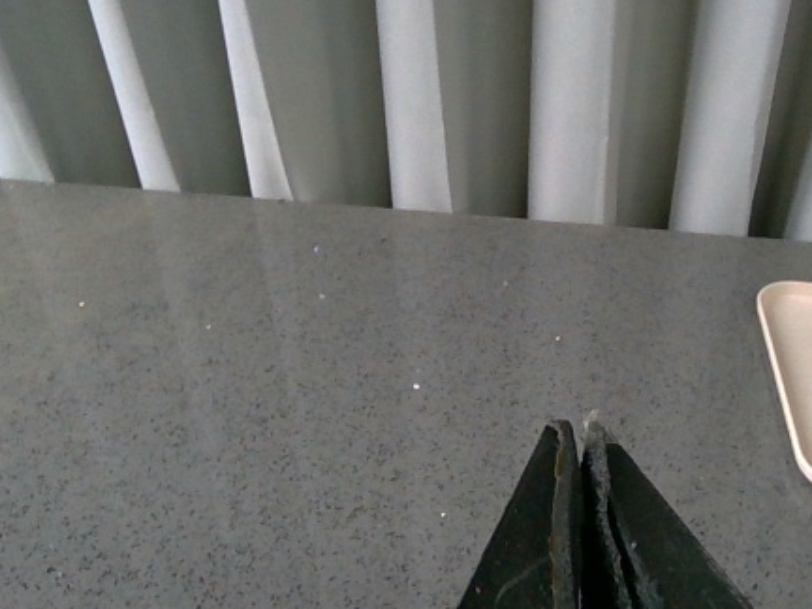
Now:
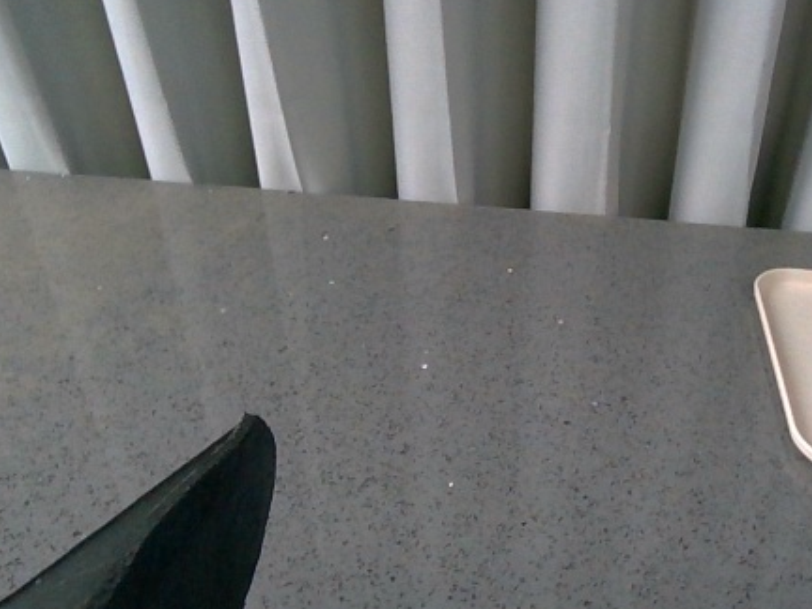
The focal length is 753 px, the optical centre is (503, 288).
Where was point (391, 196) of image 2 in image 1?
[384, 204]
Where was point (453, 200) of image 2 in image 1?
[448, 208]
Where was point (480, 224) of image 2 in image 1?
[474, 234]
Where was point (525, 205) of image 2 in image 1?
[521, 214]
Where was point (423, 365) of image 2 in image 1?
[415, 385]
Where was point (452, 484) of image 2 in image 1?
[444, 513]
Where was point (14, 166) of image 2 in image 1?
[0, 172]
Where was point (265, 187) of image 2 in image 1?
[255, 195]
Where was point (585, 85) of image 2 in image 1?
[583, 92]
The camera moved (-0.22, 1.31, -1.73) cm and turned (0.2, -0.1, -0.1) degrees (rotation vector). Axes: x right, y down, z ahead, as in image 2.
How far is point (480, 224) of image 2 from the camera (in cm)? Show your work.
In image 1: (474, 234)
Lens distortion: small
Corrected for the turn = (474, 234) rotated by (-0.2, 0.1, 0.1) degrees = (475, 237)
Parallax in y = 237 - 224 = 13 px
Pixels from centre = 237 - 288 = -51 px
Depth = (focal length * move down - pixels from centre * move ahead) / parallax = (753 * 1.31 - (-51) * (-1.73)) / 13 = (986.43 - 88.23) / 13 = 898.2 / 13 = 69.1 cm
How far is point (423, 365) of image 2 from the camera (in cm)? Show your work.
In image 1: (415, 385)
Lens distortion: small
Corrected for the turn = (415, 385) rotated by (-0.2, 0.1, 0.1) degrees = (416, 388)
Parallax in y = 388 - 365 = 23 px
Pixels from centre = 388 - 288 = 100 px
Depth = (focal length * move down - pixels from centre * move ahead) / parallax = (753 * 1.31 - 100 * (-1.73)) / 23 = (986.43 - (-173)) / 23 = 1159.43 / 23 = 50.4 cm
